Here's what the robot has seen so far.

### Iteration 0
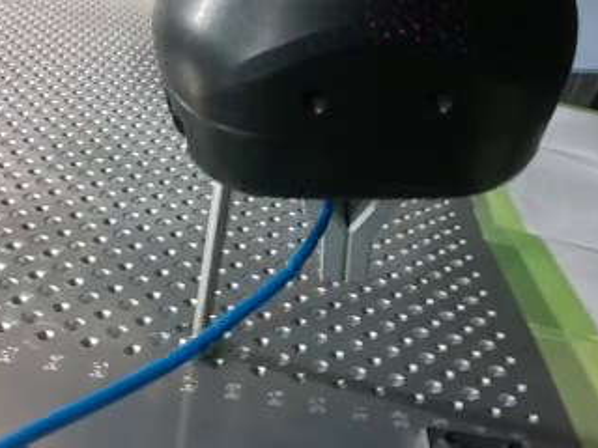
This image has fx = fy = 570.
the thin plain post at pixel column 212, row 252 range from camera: 244 mm
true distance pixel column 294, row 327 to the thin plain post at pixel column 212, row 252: 81 mm
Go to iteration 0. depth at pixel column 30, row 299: 280 mm
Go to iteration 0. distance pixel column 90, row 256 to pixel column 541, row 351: 264 mm

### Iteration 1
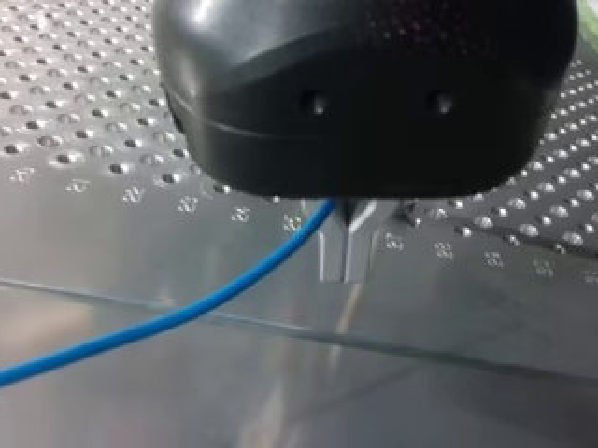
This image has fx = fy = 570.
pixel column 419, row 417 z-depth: 155 mm
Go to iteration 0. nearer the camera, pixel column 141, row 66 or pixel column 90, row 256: pixel column 90, row 256
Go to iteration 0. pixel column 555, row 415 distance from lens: 290 mm
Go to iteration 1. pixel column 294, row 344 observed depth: 168 mm
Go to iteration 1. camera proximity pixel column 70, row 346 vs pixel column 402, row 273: pixel column 70, row 346
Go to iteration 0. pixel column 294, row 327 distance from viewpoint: 303 mm
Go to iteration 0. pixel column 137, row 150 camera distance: 431 mm
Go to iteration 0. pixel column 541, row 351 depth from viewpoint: 331 mm
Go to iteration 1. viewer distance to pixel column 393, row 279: 200 mm
